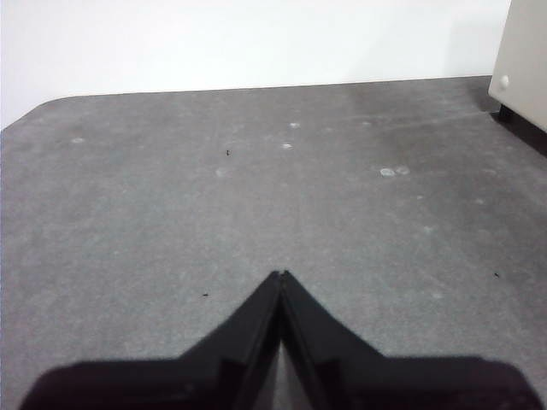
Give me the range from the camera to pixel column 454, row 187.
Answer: Approximately 403 millimeters
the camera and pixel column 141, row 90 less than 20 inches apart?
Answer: No
